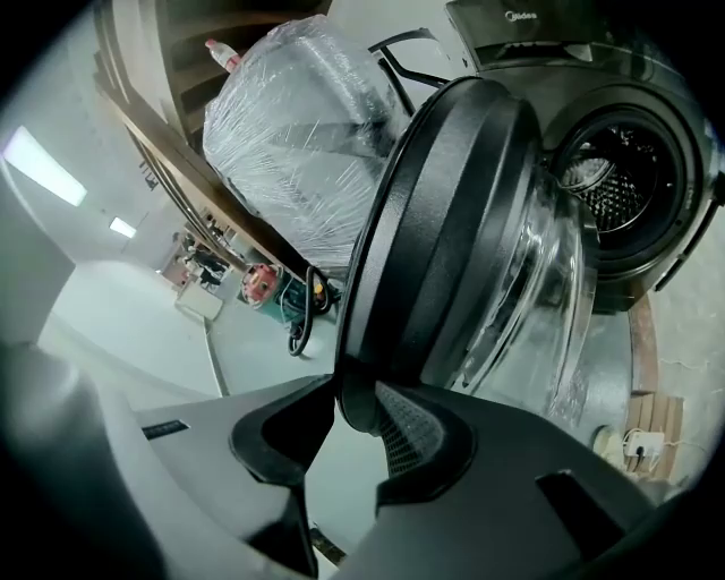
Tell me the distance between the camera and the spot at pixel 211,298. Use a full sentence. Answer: In this image, the depth of the spot at pixel 211,298 is roughly 2.429 metres.
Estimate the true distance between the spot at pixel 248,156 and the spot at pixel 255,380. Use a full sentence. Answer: The estimated distance from the spot at pixel 255,380 to the spot at pixel 248,156 is 1.392 metres.
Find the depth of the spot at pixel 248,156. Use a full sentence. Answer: Measured from the camera, the spot at pixel 248,156 is 0.408 metres away.
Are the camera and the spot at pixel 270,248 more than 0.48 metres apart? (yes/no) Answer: Yes.
